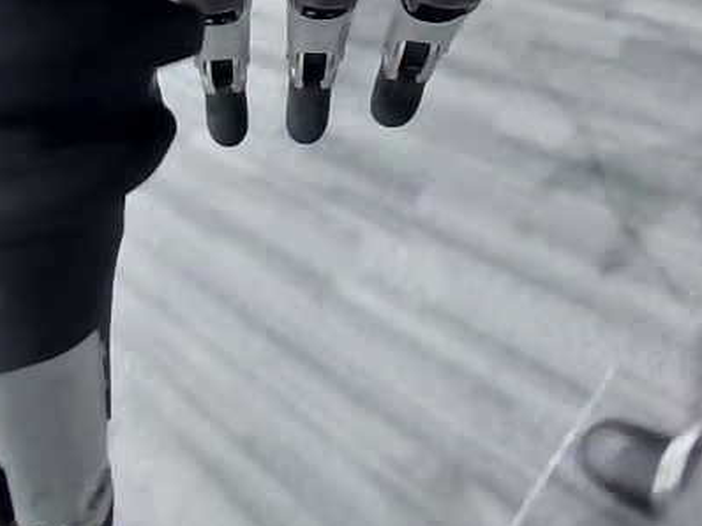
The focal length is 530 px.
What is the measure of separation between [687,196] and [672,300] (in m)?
0.103

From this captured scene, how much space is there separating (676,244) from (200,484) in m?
0.599

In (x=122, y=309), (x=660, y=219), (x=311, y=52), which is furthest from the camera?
(x=122, y=309)

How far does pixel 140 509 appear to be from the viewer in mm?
698

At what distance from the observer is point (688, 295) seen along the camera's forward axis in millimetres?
560

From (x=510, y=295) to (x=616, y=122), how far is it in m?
0.211

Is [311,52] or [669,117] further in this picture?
[669,117]

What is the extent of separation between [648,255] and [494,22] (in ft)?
1.083

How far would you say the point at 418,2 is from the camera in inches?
4.96

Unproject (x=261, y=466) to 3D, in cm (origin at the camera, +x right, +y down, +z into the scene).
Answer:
(-11.1, 25.3, 65.5)

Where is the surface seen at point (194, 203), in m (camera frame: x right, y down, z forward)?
(-0.245, -0.094, 0.806)

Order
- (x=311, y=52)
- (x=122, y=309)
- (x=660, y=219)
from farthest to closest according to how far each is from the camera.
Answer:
(x=122, y=309)
(x=660, y=219)
(x=311, y=52)

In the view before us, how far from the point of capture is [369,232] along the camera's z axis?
2.249ft

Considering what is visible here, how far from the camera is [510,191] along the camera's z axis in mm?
639

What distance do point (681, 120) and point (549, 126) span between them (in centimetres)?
11.7

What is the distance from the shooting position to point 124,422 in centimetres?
74.6

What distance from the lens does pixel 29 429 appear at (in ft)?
0.186

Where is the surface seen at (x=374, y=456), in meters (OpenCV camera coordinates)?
(0.024, 0.217, 0.615)

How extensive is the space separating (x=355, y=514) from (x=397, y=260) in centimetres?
29.4

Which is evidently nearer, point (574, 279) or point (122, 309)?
point (574, 279)

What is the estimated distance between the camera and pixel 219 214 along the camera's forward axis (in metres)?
0.784

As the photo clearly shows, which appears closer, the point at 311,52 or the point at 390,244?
the point at 311,52

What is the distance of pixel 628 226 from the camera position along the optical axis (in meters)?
0.592
